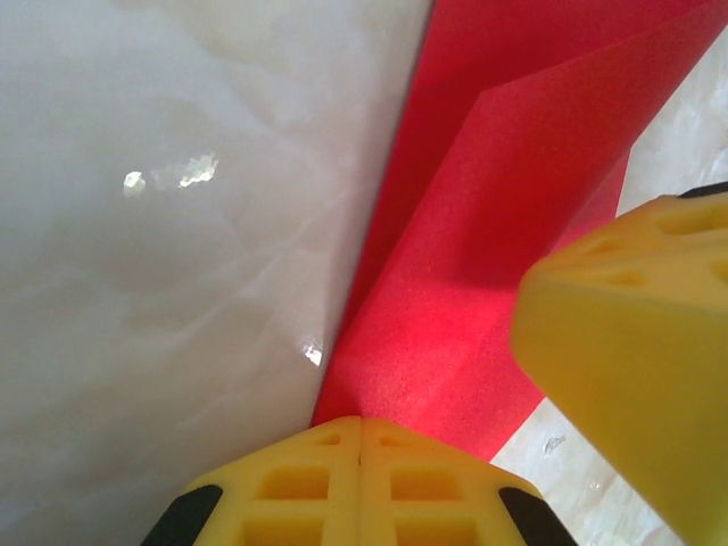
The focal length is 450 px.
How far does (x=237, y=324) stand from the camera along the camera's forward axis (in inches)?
2.90

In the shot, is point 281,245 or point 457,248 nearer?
point 281,245

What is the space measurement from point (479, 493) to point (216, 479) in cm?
3.8

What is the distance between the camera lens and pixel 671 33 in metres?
0.119

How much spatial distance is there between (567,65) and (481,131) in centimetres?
2.9

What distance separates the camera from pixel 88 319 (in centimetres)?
6.0

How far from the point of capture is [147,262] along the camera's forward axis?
0.208 feet

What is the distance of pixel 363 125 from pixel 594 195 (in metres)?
0.083

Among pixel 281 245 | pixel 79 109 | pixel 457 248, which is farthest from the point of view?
pixel 457 248

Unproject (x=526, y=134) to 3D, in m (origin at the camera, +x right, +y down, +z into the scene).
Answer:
(0.038, -0.032, 0.100)

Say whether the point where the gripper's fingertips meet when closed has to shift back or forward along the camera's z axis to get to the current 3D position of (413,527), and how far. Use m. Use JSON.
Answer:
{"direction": "back", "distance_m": 0.035}

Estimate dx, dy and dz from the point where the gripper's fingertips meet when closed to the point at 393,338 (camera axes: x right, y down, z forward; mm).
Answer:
(7, -22, -2)

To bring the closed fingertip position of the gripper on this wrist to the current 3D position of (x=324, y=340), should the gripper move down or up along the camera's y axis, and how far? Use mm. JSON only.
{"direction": "up", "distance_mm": 22}

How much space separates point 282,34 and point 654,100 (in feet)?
0.369

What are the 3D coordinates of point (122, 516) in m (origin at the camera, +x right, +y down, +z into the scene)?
(-0.036, 0.037, 0.068)

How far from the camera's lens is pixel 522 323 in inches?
2.90

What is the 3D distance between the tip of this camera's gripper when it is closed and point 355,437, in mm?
15

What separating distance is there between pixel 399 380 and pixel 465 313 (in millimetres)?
23

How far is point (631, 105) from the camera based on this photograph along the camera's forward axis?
0.119 meters

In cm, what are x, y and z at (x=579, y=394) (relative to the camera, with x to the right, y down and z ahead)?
(3.2, 1.7, 6.4)

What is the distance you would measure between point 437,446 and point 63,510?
0.058 m

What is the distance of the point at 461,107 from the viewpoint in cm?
9.1

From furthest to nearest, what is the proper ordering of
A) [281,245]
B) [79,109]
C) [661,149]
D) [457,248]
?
[661,149]
[457,248]
[281,245]
[79,109]

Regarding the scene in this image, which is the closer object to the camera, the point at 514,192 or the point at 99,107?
the point at 99,107

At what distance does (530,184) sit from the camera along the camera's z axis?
10.6 centimetres

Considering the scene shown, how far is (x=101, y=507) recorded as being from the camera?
66mm
